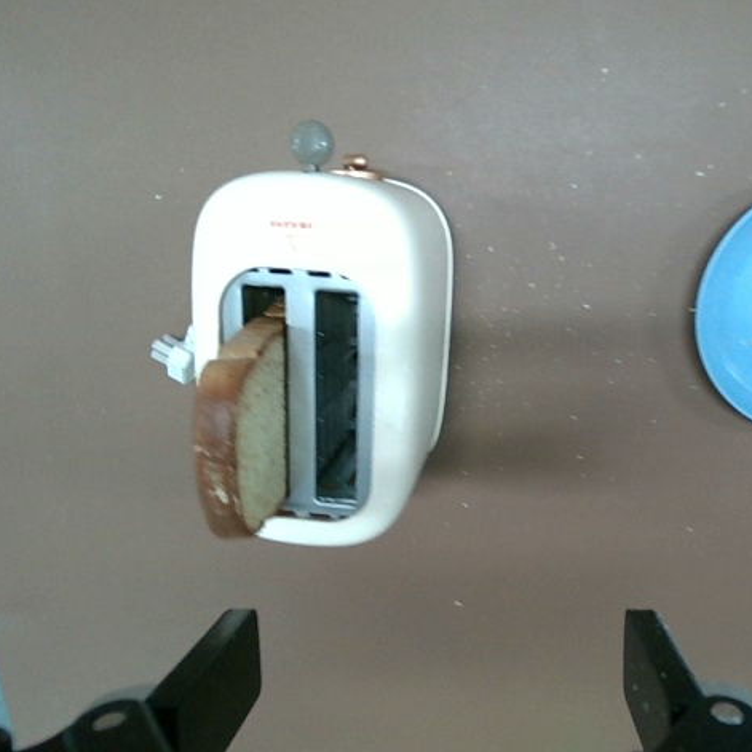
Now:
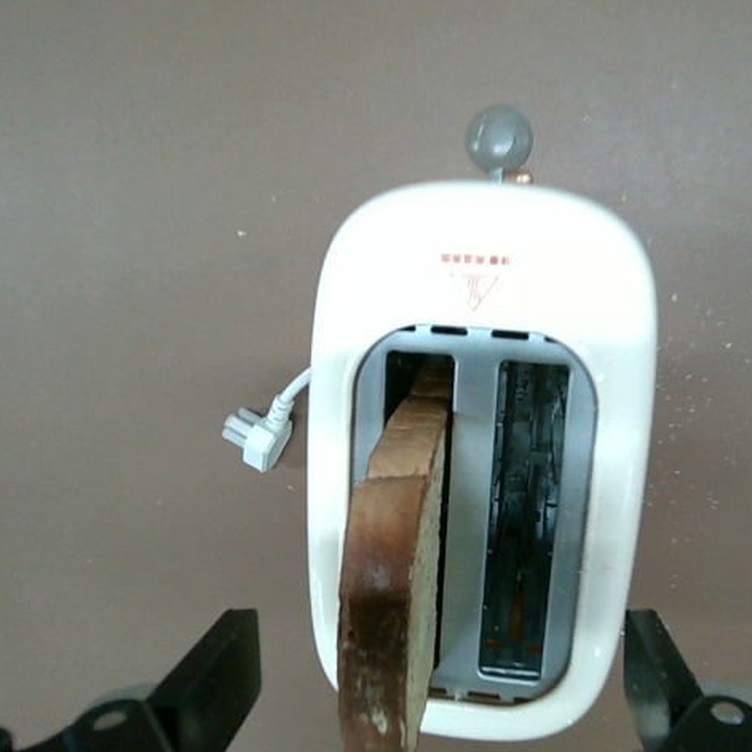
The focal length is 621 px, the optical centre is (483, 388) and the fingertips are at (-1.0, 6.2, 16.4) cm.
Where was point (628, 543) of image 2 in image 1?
[408, 412]
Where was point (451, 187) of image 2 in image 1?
[276, 176]
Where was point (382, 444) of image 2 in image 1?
[229, 342]
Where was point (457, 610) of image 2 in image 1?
[299, 459]
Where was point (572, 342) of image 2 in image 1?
[356, 278]
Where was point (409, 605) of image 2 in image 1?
[236, 428]
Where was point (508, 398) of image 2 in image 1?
[324, 317]
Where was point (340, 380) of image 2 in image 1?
[211, 305]
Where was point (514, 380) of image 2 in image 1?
[327, 305]
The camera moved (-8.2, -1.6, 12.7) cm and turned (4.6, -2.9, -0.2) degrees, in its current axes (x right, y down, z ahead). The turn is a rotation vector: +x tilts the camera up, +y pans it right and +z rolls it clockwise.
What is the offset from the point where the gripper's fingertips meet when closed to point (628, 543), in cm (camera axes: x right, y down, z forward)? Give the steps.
Same point in image 1: (408, 412)
Lens distortion: small
With the camera's turn undone = (408, 412) rotated by (-4.6, 2.9, 0.2) degrees = (439, 462)
Shift in x = 439 - 628 = -189 px
Pixels from centre = 439 - 483 = -44 px
Depth = (focal length * move right - pixels from centre * move ahead) / shift = (621 * (-8.2) - (-44) * 12.7) / (-189) = (-5092.2 - (-558.8)) / (-189) = -4533.4 / (-189) = 24.0 cm
Right of the camera = (x - centre x) * depth / focal length = (628 - 483) * 24.0 / 621 = 5.6 cm
Down from the camera = (y - centre y) * depth / focal length = (543 - 388) * 24.0 / 621 = 6.0 cm
Offset = (right, down, depth) - fingertips = (5.6, 6.0, 24.0) - (-1.0, 6.2, 16.4) = (6.6, -0.2, 7.6) cm
Would closing now pinch that exact spot? no
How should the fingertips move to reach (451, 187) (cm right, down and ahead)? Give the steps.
Same point in image 1: (276, 176)
Lens distortion: small
With the camera's turn undone = (276, 176) rotated by (-4.6, 2.9, 0.2) degrees = (315, 232)
Shift in x = 315 - 451 = -136 px
Pixels from centre = 315 - 483 = -168 px
Depth = (focal length * move right - pixels from centre * move ahead) / shift = (621 * (-8.2) - (-168) * 12.7) / (-136) = (-5092.2 - (-2133.6)) / (-136) = -2958.6 / (-136) = 21.8 cm
Right of the camera = (x - centre x) * depth / focal length = (451 - 483) * 21.8 / 621 = -1.1 cm
Down from the camera = (y - centre y) * depth / focal length = (187 - 388) * 21.8 / 621 = -7.1 cm
Offset = (right, down, depth) - fingertips = (-1.1, -7.1, 21.8) - (-1.0, 6.2, 16.4) = (-0.1, -13.3, 5.4) cm
Would closing now pinch that exact spot? no
